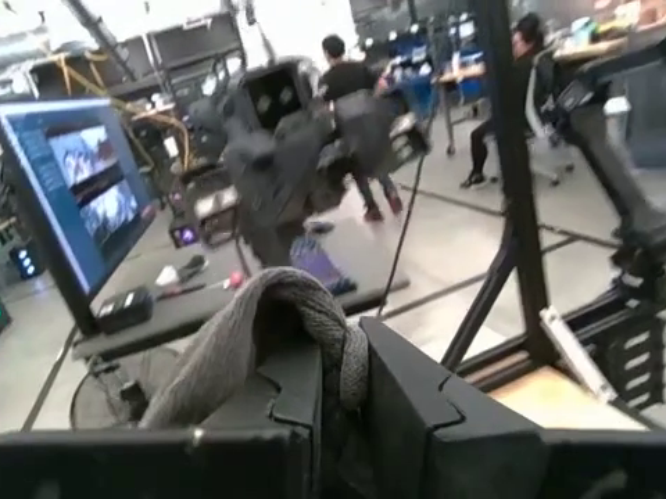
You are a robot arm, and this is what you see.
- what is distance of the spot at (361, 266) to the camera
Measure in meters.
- 1.183 meters
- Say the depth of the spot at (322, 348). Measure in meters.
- 0.095 meters
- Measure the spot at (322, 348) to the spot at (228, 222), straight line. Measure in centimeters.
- 22.3 centimeters
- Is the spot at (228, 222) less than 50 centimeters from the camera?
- Yes
